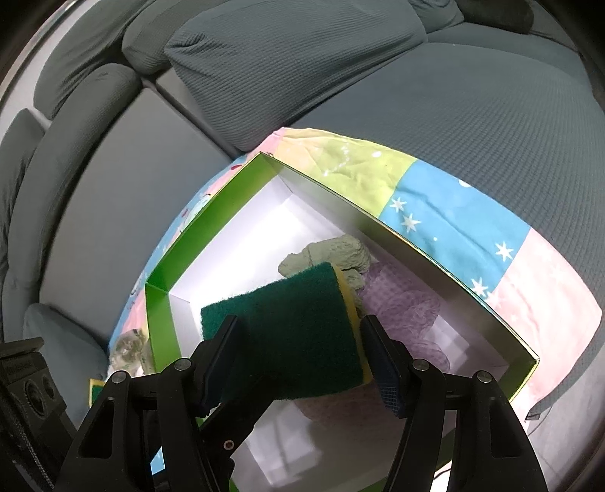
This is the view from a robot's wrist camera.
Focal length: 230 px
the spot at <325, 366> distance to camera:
10.0 cm
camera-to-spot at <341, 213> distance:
17.1 cm
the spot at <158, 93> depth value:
39.3 cm
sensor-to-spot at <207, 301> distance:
27.2 cm
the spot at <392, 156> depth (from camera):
21.1 cm
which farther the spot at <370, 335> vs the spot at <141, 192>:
the spot at <141, 192>
